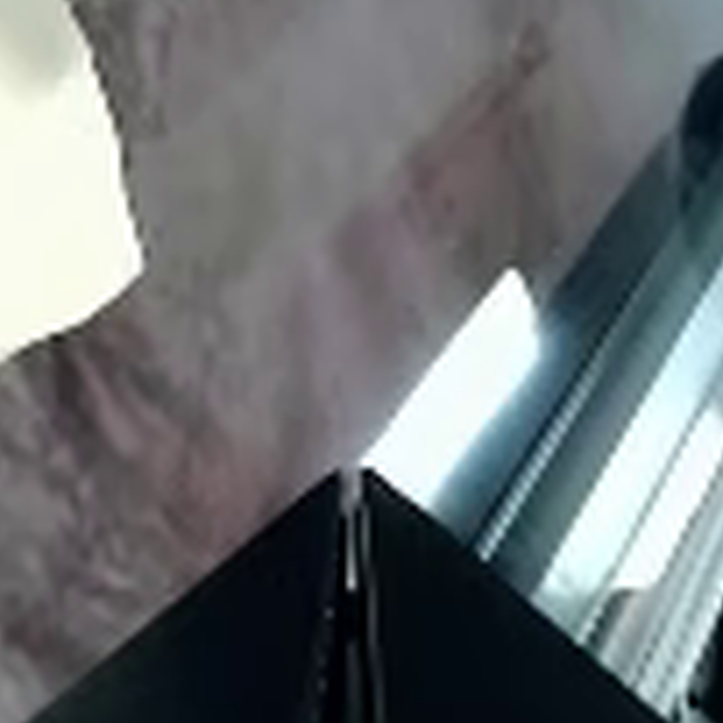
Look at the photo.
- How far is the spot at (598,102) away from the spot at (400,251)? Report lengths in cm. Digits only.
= 19.5
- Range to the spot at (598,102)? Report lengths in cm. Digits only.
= 80.2
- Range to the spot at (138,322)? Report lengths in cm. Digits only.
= 52.6
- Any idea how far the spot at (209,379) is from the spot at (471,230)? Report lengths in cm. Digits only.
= 18.4
